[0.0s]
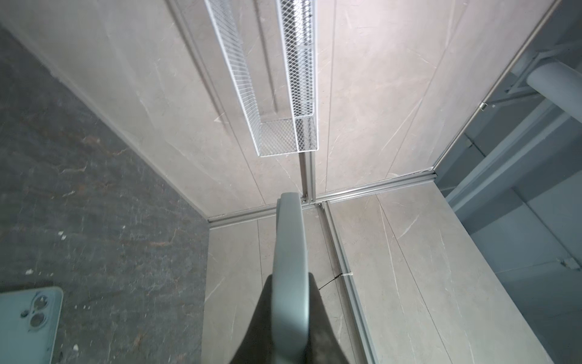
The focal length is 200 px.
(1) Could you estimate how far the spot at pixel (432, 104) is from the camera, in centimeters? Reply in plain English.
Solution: About 56.3 centimetres from the camera.
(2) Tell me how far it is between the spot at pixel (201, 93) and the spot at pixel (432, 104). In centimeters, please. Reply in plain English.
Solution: I'd say 59.6 centimetres.
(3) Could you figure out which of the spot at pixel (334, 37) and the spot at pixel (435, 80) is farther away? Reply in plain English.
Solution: Farther: the spot at pixel (435, 80)
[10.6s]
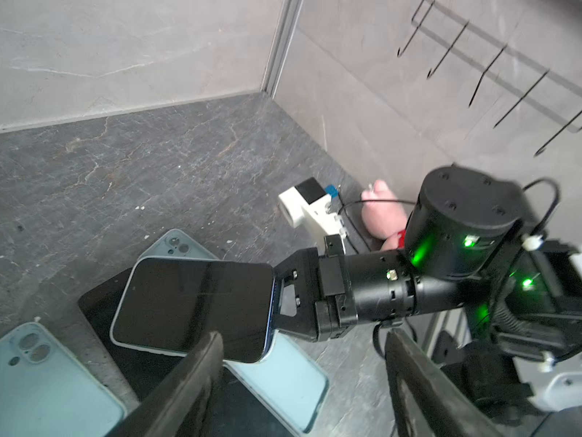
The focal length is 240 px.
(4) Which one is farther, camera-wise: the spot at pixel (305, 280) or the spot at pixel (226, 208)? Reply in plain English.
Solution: Probably the spot at pixel (226, 208).
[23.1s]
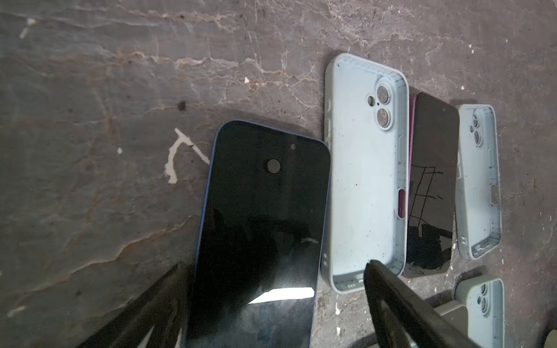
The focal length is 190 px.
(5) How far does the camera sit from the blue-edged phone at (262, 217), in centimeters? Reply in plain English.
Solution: The blue-edged phone at (262, 217) sits about 10.7 centimetres away.
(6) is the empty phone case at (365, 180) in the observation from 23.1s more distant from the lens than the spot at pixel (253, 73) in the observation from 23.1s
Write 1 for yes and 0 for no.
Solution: 1
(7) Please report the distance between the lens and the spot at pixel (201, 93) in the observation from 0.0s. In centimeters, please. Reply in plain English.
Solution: It's roughly 43.0 centimetres from the lens.
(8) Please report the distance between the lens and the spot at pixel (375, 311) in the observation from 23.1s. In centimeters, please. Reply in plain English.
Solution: 8.8 centimetres, roughly.
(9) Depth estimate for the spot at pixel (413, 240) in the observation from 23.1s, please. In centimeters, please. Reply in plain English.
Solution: 16.3 centimetres from the camera.
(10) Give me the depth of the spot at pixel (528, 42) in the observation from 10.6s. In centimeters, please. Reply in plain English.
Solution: 38.2 centimetres or so.
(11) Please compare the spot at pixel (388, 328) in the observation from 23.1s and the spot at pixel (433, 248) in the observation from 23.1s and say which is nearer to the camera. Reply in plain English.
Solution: The spot at pixel (388, 328) in the observation from 23.1s sits closer.
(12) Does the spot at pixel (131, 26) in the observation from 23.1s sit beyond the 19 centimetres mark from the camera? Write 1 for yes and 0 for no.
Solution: 0
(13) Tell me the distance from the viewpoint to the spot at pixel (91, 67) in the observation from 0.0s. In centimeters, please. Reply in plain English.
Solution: About 35.6 centimetres from the camera.
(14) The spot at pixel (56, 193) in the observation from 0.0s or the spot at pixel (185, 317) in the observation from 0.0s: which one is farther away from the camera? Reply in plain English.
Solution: I'd go with the spot at pixel (185, 317) in the observation from 0.0s.
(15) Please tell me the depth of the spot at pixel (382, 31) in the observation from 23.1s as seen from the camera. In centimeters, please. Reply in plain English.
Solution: I'd say 16.4 centimetres.
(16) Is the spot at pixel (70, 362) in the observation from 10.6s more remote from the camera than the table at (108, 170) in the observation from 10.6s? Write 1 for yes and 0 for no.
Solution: 0
